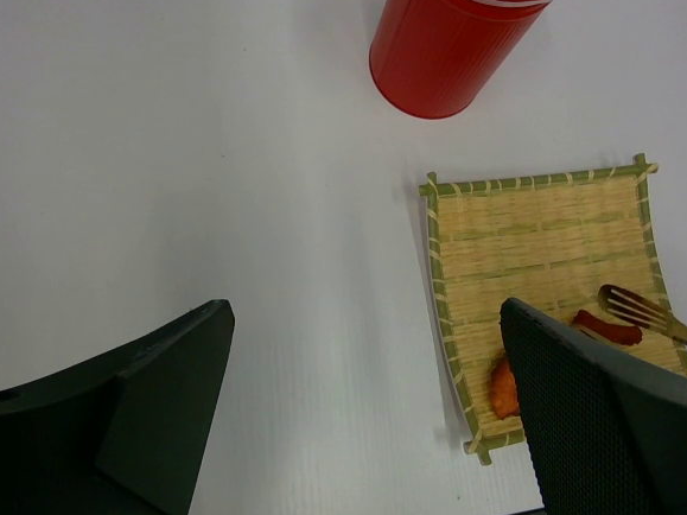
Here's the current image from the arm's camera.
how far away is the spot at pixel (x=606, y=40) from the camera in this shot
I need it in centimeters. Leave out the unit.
44.7
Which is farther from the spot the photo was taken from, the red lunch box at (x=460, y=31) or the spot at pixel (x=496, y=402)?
spot at pixel (x=496, y=402)
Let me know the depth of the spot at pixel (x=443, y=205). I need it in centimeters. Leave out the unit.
37.2
